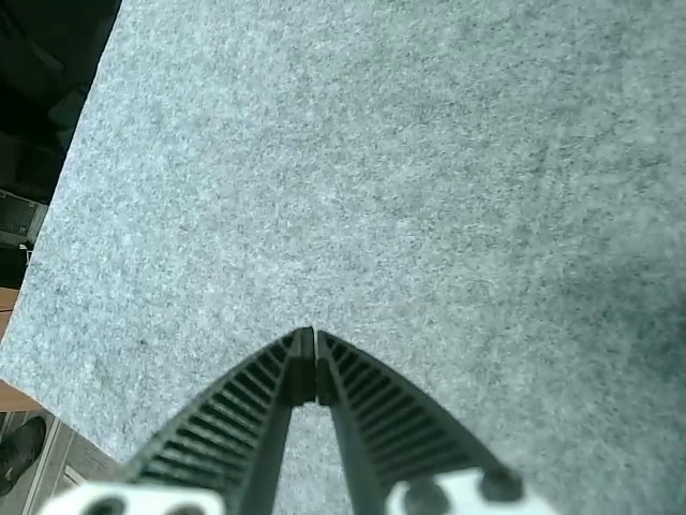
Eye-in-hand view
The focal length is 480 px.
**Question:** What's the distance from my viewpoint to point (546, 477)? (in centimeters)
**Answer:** 19.9 cm, roughly.

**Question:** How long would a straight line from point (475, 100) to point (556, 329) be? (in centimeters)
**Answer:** Estimated: 12.0 cm.

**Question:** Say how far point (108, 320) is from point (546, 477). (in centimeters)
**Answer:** That's roughly 29.0 cm.

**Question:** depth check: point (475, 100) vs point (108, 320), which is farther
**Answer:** Point (108, 320) is further away.

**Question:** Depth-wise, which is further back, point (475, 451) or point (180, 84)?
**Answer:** It would be point (180, 84).

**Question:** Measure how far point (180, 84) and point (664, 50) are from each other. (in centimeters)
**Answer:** I'd say 30.1 cm.

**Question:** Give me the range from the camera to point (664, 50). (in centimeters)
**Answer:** I'd say 21.1 cm.

